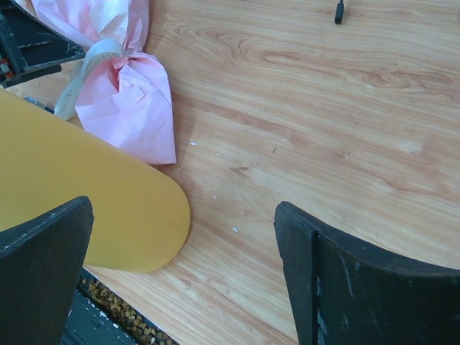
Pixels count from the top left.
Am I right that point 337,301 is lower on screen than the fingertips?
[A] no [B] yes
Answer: [B] yes
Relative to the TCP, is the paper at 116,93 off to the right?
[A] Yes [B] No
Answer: [B] No
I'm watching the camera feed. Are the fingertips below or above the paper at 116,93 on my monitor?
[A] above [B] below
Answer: [B] below
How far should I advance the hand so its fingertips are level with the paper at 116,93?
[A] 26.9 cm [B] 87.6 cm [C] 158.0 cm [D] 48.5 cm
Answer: [A] 26.9 cm
